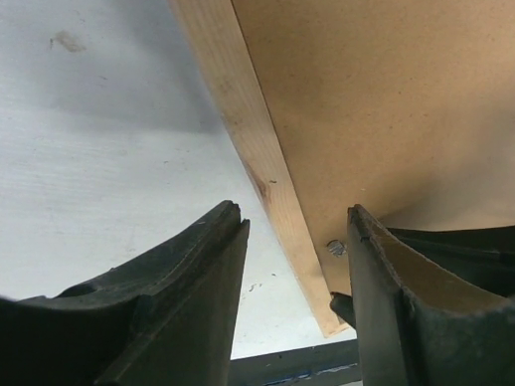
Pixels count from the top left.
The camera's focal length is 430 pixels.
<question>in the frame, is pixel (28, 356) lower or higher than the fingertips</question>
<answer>lower</answer>
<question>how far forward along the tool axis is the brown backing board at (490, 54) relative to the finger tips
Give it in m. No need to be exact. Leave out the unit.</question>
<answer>0.08</answer>
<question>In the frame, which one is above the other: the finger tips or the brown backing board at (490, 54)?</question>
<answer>the brown backing board at (490, 54)</answer>
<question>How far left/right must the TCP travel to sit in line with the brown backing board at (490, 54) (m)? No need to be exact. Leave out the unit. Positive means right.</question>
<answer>0.09</answer>
